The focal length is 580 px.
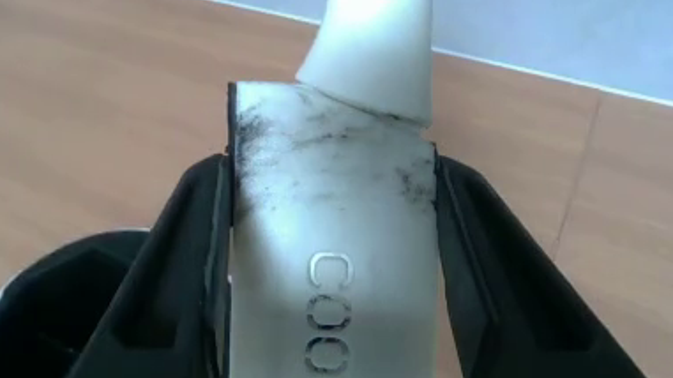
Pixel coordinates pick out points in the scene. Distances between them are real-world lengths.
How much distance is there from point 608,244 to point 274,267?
0.456 meters

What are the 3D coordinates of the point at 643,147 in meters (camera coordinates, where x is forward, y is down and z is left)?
(0.577, -0.040, -0.292)

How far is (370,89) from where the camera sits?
0.131 meters

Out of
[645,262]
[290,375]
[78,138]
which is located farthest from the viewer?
[78,138]

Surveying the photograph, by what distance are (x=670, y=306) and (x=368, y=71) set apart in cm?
44.0

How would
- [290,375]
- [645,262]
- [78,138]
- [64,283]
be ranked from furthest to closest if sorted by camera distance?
1. [78,138]
2. [645,262]
3. [64,283]
4. [290,375]

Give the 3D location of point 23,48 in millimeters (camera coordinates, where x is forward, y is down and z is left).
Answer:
(766, -195, 433)

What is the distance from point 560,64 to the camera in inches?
24.47

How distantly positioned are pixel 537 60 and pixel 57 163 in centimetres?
53.2

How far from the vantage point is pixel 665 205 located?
0.533 m

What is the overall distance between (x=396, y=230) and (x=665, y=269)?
446 mm

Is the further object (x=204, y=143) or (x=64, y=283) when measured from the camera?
(x=204, y=143)

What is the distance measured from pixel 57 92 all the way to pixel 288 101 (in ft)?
2.185

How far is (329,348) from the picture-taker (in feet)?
0.416

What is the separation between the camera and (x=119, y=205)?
1.875ft

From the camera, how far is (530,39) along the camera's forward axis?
2.020 ft

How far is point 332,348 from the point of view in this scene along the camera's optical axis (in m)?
0.127

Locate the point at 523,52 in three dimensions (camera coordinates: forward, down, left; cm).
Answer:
(63.0, -14.6, -19.7)

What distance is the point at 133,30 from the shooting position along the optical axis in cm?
76.7

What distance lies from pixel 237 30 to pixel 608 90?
0.441 meters

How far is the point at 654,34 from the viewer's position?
0.558 metres

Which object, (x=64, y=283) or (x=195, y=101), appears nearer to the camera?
(x=64, y=283)

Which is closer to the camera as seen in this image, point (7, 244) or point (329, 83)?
point (329, 83)
